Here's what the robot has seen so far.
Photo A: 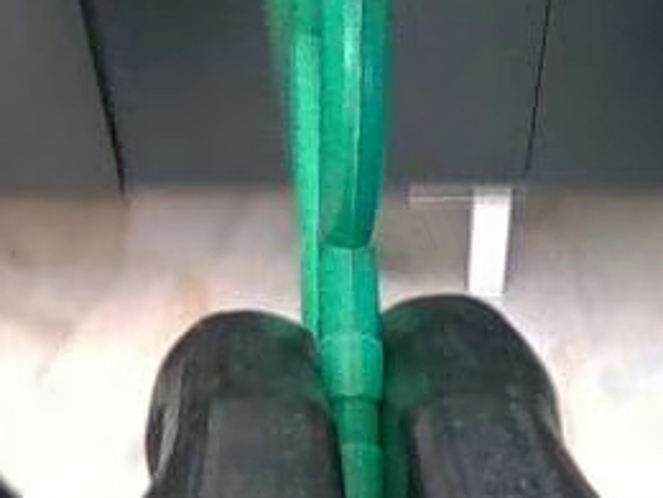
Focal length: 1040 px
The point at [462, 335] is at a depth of 85 millimeters.
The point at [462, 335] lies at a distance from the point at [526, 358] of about 6 millimeters.
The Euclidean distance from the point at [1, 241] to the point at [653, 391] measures 767 millimeters.
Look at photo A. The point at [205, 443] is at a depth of 71 millimeters.
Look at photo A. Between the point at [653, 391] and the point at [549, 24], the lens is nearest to the point at [549, 24].
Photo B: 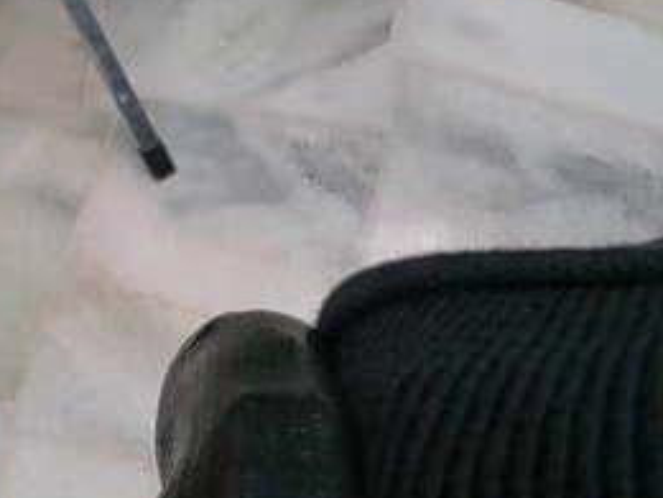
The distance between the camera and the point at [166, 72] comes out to 1023 millimeters.
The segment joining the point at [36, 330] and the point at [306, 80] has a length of 351 millimeters.
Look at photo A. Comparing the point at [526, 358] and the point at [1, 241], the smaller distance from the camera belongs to the point at [526, 358].
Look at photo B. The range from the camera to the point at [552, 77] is 1007 millimeters.
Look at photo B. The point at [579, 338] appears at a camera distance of 74 millimeters.
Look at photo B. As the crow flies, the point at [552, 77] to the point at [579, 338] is 967 millimeters.
